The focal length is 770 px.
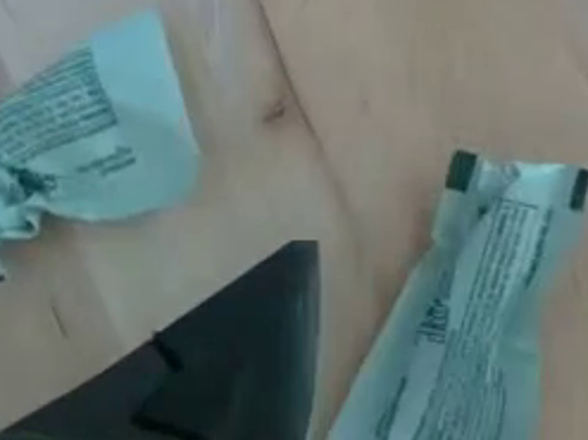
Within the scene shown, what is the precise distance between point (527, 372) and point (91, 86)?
0.08 meters

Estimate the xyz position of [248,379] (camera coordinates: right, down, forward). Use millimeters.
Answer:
(-4, 15, 76)

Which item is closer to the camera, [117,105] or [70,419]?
[70,419]

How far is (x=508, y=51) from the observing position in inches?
4.91

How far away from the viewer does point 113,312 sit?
0.14m

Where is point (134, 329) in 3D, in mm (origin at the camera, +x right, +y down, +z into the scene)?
(-26, 18, 136)

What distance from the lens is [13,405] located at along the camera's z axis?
0.14 meters

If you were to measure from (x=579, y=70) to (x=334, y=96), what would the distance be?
0.04 metres

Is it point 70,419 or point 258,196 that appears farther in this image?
point 258,196

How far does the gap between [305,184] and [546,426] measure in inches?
2.16

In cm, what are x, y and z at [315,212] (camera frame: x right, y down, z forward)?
(0.4, -0.1, 13.0)

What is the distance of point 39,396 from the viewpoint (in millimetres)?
139

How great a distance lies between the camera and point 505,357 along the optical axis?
117 mm

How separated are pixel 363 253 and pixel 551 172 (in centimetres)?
3.3

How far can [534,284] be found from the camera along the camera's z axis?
0.12 metres

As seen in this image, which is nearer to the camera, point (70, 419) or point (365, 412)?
point (70, 419)

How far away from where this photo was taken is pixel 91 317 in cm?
13.7

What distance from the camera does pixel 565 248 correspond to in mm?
118

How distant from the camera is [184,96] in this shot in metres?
0.14

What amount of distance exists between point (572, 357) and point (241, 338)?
6.6cm

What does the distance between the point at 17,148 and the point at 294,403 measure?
6.9 centimetres
